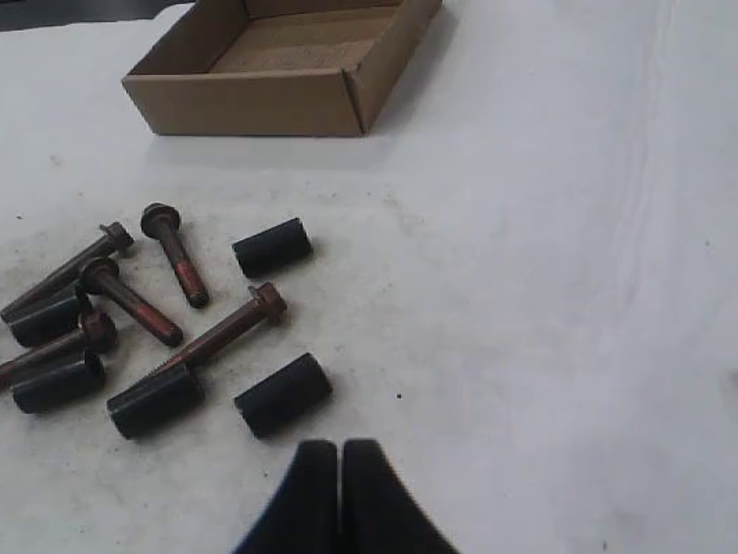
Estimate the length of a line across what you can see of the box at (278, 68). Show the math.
Real size: about 17.0 cm
Opposite edges: (135, 68), (404, 68)
Size in pixels = 404 - 135 = 269 px
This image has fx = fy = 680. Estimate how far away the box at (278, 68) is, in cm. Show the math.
Depth = focal length * real size / size in pixels = 680 * 17.0 / 269 = 43.0 cm
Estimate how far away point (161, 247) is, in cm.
36.0
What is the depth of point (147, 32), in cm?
56.2
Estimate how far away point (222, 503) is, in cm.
24.6
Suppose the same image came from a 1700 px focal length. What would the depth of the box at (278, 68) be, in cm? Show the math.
Depth = focal length * real size / size in pixels = 1700 * 17.0 / 269 = 107.4 cm
